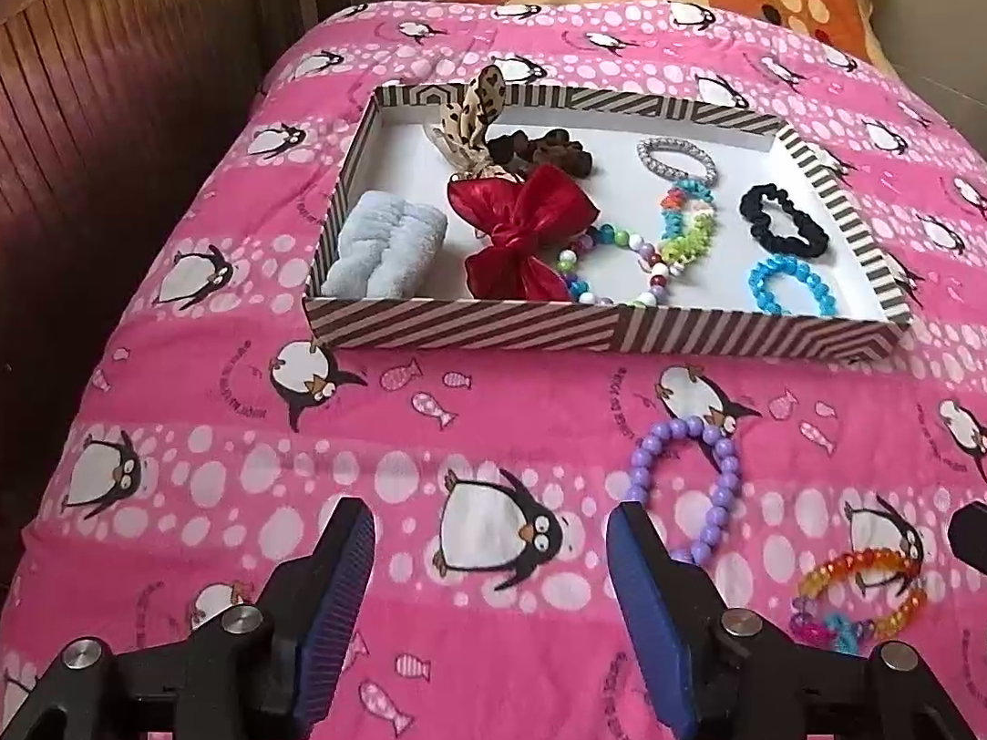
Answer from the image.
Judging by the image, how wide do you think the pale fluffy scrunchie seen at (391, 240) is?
approximately 4.6 centimeters
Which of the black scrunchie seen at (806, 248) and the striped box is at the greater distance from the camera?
the black scrunchie
